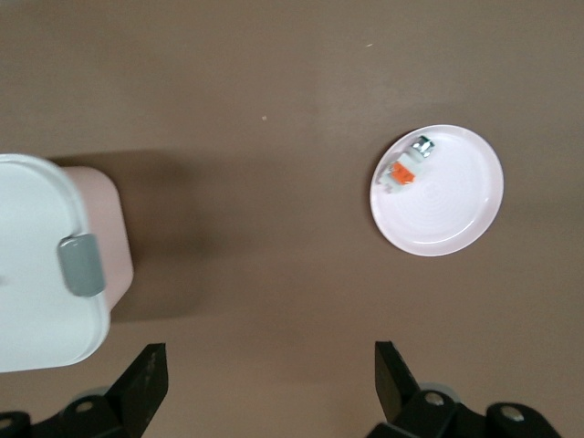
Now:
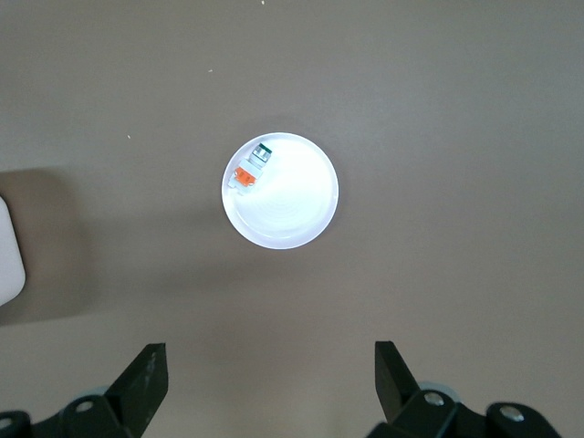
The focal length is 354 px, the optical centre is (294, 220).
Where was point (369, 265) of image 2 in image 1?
[517, 277]
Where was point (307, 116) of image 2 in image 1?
[475, 106]
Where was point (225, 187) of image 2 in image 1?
[374, 183]
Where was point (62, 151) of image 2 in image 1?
[185, 130]
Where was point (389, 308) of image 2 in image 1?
[531, 324]
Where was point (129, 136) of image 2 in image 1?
[265, 117]
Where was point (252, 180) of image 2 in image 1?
[410, 178]
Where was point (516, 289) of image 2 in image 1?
out of view
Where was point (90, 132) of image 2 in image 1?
[220, 110]
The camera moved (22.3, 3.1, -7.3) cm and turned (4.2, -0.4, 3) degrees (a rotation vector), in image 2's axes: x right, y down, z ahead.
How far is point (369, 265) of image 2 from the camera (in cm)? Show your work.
In image 1: (517, 277)
Lens distortion: small
Corrected for the turn = (517, 277) rotated by (-4.2, 0.4, -3) degrees = (527, 292)
Parallax in x = 527 - 369 = 158 px
Pixels from centre = 527 - 294 = 233 px
Depth = (focal length * move right - pixels from centre * move ahead) / parallax = (354 * 22.3 - 233 * (-7.3)) / 158 = (7894.2 - (-1700.9)) / 158 = 9595.1 / 158 = 60.7 cm
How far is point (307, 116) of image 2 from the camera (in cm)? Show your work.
In image 1: (475, 106)
Lens distortion: small
Corrected for the turn = (475, 106) rotated by (-4.2, 0.4, -3) degrees = (469, 125)
Parallax in x = 469 - 307 = 162 px
Pixels from centre = 469 - 294 = 175 px
Depth = (focal length * move right - pixels from centre * move ahead) / parallax = (354 * 22.3 - 175 * (-7.3)) / 162 = (7894.2 - (-1277.5)) / 162 = 9171.7 / 162 = 56.6 cm
